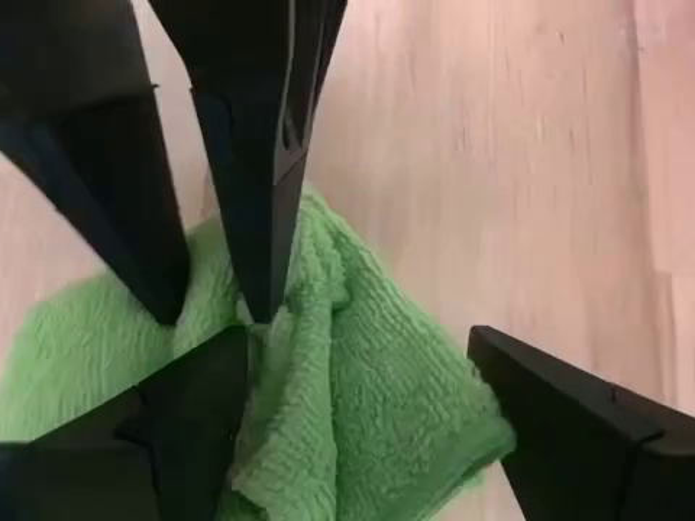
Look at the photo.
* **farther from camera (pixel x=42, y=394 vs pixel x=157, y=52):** pixel x=157, y=52
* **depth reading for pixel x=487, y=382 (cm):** 9.9
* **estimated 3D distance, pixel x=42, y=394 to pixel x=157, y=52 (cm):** 12.1
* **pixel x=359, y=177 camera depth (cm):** 15.4
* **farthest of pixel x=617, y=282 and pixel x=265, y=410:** pixel x=617, y=282
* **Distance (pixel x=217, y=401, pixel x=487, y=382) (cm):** 5.4
